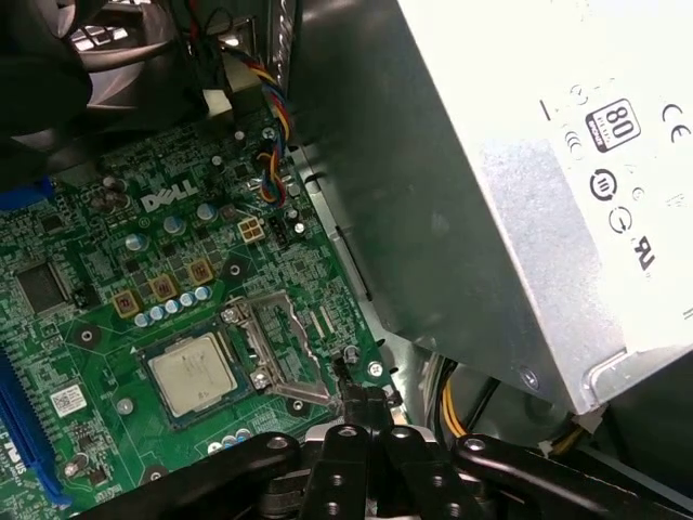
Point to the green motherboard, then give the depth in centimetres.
118,275, 20.4 centimeters
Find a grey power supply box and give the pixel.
521,163
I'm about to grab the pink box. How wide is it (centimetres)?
not in frame
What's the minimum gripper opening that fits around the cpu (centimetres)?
about 3.3 centimeters
